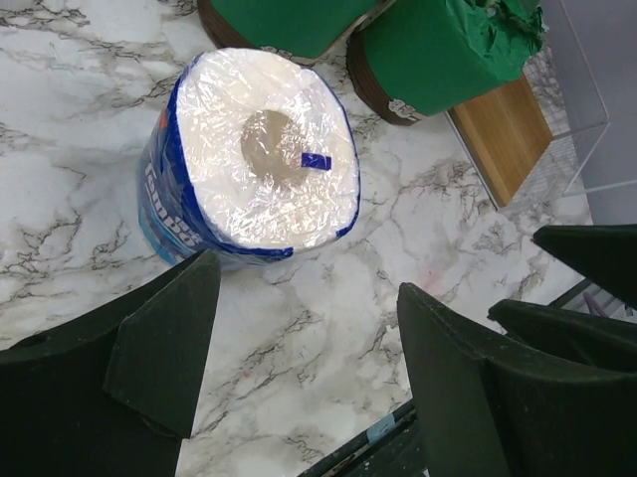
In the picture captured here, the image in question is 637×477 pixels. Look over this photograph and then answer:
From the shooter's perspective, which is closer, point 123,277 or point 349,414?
point 123,277

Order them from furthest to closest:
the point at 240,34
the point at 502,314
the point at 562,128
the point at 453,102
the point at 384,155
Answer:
the point at 562,128 → the point at 384,155 → the point at 453,102 → the point at 240,34 → the point at 502,314

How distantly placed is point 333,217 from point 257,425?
6.94 inches

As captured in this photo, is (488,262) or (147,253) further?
(488,262)

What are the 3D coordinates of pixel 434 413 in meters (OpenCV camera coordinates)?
(0.031, 0.046, 0.105)

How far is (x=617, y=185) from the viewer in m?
0.611

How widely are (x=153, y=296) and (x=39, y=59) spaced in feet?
0.732

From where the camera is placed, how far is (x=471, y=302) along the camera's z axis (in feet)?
1.439

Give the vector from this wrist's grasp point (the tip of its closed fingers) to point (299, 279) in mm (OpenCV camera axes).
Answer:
(-12, 11, 169)

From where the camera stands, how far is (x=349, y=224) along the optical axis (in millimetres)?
212

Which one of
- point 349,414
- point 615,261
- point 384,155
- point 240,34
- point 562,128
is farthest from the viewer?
point 562,128

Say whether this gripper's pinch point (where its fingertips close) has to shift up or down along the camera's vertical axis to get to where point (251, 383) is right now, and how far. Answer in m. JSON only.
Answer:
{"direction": "down", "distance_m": 0.084}

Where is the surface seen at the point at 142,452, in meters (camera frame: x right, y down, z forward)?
(-0.040, 0.047, 0.086)

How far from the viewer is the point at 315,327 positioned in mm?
322

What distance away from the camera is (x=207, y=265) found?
0.142 m

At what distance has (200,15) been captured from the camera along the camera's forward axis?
294 millimetres

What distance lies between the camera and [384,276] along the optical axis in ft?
1.217

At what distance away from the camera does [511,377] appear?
0.213ft

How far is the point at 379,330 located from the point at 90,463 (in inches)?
12.15

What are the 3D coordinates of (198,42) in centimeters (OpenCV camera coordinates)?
(-9.3, -15.3, 29.5)

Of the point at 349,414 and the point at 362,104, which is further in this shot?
the point at 362,104

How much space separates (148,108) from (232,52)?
0.113 meters

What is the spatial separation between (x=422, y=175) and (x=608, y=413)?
38.9 centimetres

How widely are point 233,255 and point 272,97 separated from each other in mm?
81

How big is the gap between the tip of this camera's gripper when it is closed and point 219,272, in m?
0.036

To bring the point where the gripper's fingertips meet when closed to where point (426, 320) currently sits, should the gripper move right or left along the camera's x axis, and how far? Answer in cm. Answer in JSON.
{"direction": "right", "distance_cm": 3.7}

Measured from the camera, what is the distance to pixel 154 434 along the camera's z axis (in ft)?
0.303
